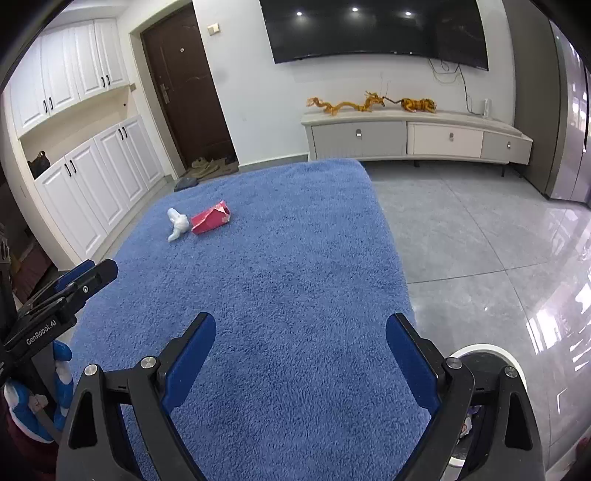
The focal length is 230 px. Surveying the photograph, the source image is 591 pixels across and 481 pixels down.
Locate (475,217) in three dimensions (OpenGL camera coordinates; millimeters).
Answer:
(919, 182, -930)

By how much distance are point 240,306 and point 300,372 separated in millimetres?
108

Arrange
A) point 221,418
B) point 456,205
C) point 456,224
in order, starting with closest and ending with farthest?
1. point 221,418
2. point 456,224
3. point 456,205

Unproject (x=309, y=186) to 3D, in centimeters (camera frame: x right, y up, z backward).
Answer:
(1.8, 12.4, -42.2)

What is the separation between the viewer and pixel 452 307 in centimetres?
64.4

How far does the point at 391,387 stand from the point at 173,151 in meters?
2.88

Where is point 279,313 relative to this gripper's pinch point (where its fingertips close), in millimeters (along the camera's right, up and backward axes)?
(-23, -30, -110)

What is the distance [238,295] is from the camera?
10.61 inches

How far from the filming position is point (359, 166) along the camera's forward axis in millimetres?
452

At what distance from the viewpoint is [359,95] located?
1.24 m

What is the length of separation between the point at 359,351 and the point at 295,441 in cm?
10.1

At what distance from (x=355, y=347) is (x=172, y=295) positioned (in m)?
0.26

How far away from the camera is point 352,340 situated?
0.657 feet

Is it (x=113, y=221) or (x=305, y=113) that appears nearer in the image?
(x=305, y=113)

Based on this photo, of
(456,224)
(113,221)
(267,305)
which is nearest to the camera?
(267,305)

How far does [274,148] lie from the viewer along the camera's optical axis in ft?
5.29

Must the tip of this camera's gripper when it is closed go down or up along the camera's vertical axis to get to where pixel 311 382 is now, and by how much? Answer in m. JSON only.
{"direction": "down", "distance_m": 0.079}

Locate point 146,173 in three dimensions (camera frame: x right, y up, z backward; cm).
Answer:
(-169.0, 86.2, -197.7)

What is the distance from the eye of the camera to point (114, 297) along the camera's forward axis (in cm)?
31.5

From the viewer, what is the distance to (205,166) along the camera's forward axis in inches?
85.08

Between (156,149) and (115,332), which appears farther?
(156,149)

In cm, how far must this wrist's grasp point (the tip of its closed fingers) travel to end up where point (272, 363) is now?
10.2

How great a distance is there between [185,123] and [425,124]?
235.0 cm

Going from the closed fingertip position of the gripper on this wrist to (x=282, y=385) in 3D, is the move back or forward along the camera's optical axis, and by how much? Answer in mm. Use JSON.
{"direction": "forward", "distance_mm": 52}

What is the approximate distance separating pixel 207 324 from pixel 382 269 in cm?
21.1

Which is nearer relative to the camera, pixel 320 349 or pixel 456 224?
pixel 320 349

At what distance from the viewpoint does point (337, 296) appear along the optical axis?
242mm
